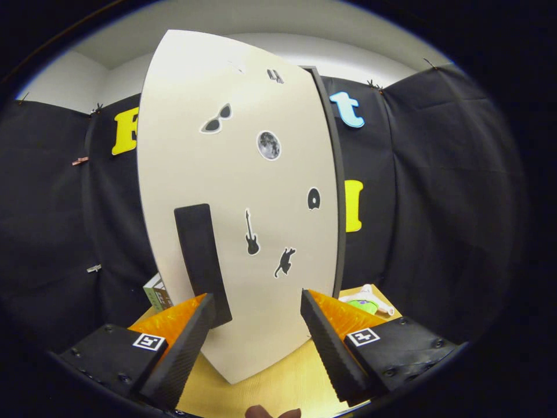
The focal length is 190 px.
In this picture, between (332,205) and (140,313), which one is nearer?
(332,205)

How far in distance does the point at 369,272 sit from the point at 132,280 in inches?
62.69

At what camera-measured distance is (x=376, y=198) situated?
113.8 centimetres

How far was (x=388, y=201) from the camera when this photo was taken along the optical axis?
3.791 ft

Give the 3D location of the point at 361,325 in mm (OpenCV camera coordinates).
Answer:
(52, 77, 84)

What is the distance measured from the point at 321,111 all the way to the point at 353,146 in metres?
0.788

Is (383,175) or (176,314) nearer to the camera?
(176,314)

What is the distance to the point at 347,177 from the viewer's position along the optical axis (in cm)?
108.6

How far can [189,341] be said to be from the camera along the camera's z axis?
0.240 ft

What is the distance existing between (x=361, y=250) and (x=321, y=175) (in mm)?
1020

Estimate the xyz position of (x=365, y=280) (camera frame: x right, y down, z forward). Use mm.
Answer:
(679, 608, 1250)

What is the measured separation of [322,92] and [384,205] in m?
1.025

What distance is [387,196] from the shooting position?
1.149 meters

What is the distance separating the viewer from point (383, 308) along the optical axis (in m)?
0.605

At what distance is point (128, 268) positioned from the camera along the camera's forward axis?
0.781 metres

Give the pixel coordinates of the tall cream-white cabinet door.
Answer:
(204, 174)

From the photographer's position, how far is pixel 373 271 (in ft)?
4.090

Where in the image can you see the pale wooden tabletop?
[279, 383]
